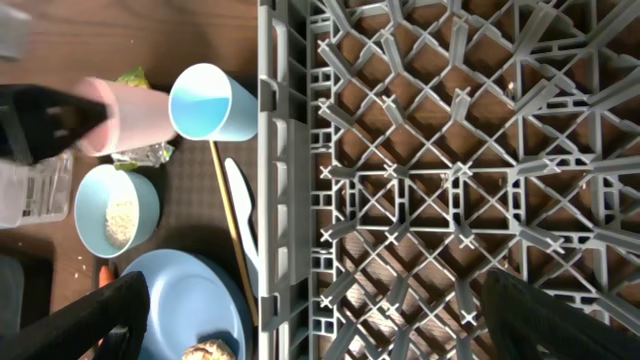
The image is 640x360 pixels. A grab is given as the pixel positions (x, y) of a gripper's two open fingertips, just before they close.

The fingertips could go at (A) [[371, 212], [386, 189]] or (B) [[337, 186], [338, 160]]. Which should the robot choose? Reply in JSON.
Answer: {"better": "B", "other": "misses"}

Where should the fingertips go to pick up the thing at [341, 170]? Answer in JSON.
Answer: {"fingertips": [[340, 156], [341, 189]]}

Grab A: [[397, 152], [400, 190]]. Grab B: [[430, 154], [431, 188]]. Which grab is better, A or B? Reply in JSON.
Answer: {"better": "A", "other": "misses"}

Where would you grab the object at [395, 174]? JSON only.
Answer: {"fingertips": [[396, 154], [396, 188]]}

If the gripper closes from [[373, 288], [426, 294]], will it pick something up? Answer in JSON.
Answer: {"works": true}

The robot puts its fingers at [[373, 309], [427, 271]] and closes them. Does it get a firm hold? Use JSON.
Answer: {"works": true}

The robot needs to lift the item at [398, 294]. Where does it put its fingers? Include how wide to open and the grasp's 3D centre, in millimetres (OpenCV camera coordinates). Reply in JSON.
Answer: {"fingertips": [[381, 283], [418, 297]], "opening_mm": 36, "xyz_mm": [80, 109, 316]}

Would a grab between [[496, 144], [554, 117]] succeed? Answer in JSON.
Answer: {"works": false, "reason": "slips"}

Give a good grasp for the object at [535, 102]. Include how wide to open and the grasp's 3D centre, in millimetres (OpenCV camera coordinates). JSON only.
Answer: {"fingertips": [[512, 101], [561, 97]], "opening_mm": 35, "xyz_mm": [183, -66, 269]}

